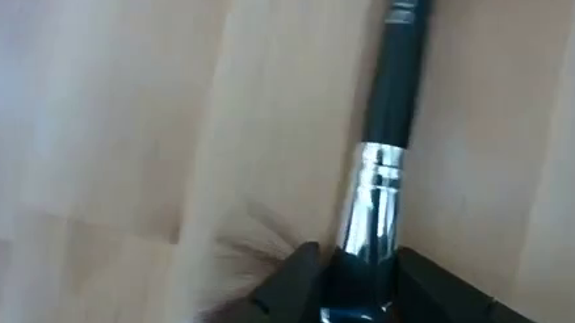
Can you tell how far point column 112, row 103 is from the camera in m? approximately 0.096 m
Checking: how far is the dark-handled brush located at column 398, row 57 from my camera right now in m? approximately 0.084 m
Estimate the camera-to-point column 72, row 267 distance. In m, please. approximately 0.098 m
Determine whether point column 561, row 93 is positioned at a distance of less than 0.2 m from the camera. yep
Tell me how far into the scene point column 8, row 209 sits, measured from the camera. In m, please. approximately 0.099 m
